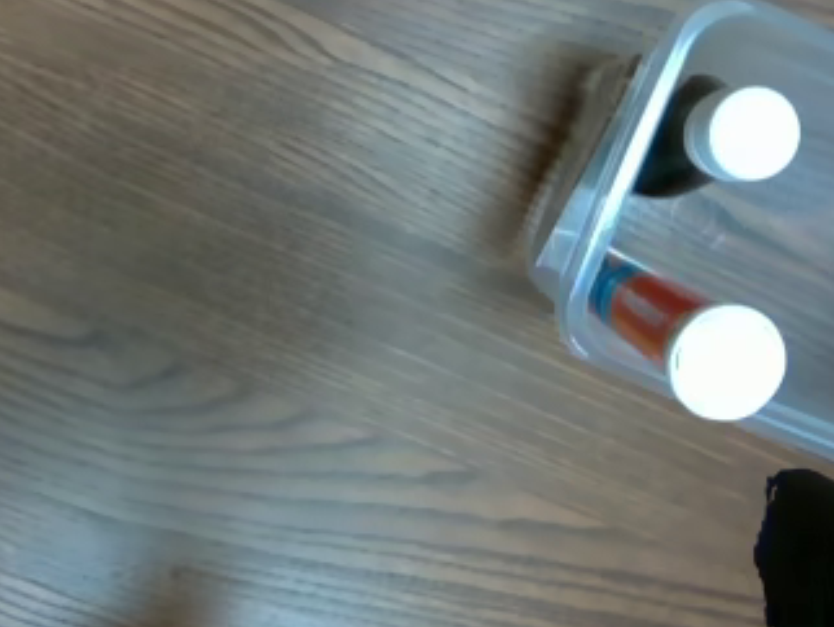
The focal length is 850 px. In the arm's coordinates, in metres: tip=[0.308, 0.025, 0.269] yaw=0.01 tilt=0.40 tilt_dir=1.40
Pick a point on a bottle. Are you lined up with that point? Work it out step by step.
Bottle: pixel (729, 130)
Going straight down, the gripper lands at: (303, 236)
Gap right in the picture ≈ 0.129 m
Gap up in the picture ≈ 0.046 m
Picture right, in the arm's axes = (cos(yaw), sin(yaw)) = (cos(0.01), sin(0.01)) = (1.000, 0.010)
Picture up, in the arm's axes = (-sin(yaw), cos(yaw)) = (-0.010, 1.000)
Move = gap right * picture right + gap up * picture up = 0.129 * (1.000, 0.010) + 0.046 * (-0.010, 1.000) = (0.129, 0.047) m
Goal = tip + move = (0.308, 0.025) + (0.129, 0.047) = (0.437, 0.072) m
Length of the move = sqrt(0.129^2 + 0.047^2) = 0.137 m
Lined up (within 0.02 m)? 0.137 >= 0.02, so no
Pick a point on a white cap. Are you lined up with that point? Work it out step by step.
White cap: pixel (729, 358)
Going straight down, the gripper lands at: (303, 236)
Gap right in the picture ≈ 0.120 m
Gap up in the picture ≈ -0.019 m
Picture right, in the arm's axes = (cos(yaw), sin(yaw)) = (cos(0.01), sin(0.01)) = (1.000, 0.010)
Picture up, in the arm's axes = (-sin(yaw), cos(yaw)) = (-0.010, 1.000)
Move = gap right * picture right + gap up * picture up = 0.120 * (1.000, 0.010) + (-0.019) * (-0.010, 1.000) = (0.120, -0.018) m
Goal = tip + move = (0.308, 0.025) + (0.120, -0.018) = (0.428, 0.007) m
Length of the move = sqrt(0.120^2 + (-0.018)^2) = 0.121 m
Lined up (within 0.02 m)? 0.121 >= 0.02, so no
